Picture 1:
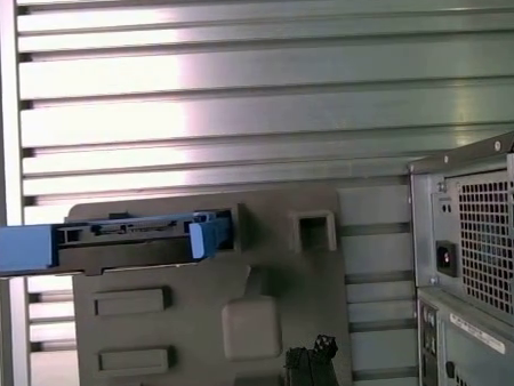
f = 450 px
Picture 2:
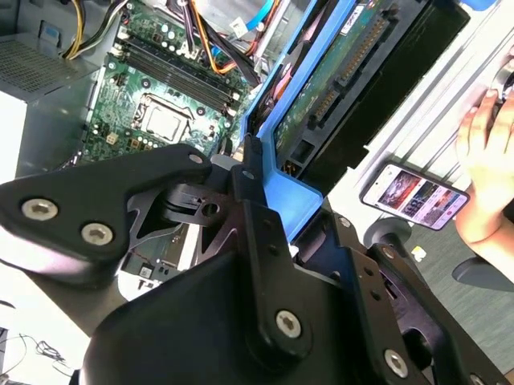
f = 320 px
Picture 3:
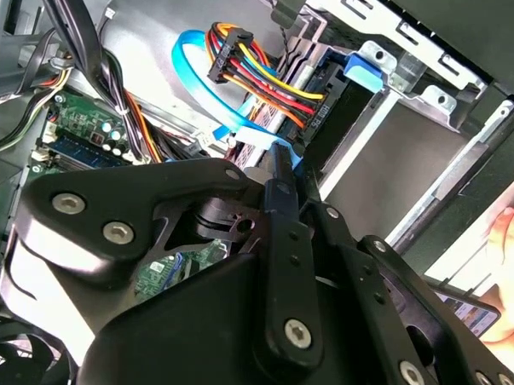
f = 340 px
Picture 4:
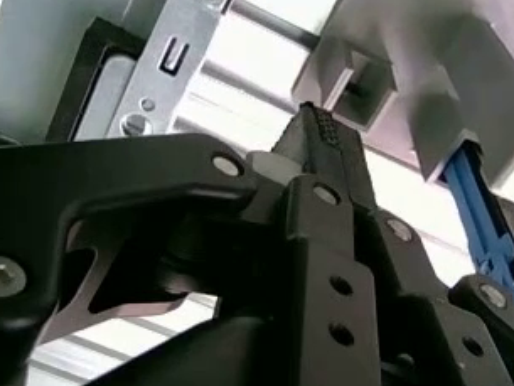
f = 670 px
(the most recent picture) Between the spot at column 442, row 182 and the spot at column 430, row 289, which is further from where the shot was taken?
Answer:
spot at column 442, row 182
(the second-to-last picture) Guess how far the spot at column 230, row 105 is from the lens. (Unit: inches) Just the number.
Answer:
11.9
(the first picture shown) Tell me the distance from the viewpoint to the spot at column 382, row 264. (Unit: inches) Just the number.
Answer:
14.5
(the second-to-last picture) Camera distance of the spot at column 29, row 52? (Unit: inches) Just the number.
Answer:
8.3
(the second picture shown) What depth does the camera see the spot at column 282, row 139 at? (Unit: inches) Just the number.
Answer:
5.6
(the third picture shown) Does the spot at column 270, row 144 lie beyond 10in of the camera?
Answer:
No.
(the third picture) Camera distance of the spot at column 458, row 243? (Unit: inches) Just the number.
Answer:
14.9
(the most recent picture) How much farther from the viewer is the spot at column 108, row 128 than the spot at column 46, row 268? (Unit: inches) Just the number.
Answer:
5.1
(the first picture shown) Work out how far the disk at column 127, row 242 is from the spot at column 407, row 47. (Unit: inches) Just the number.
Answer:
11.2
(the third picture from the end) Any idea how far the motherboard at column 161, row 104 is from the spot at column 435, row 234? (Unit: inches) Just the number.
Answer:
64.7
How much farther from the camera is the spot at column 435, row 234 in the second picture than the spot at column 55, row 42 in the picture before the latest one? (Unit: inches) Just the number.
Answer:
55.1
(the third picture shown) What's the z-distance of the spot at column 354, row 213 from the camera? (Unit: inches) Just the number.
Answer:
10.0
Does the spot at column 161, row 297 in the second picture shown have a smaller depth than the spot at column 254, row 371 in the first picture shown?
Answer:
Yes.
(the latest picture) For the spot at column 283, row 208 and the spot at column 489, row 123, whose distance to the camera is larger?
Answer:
spot at column 489, row 123
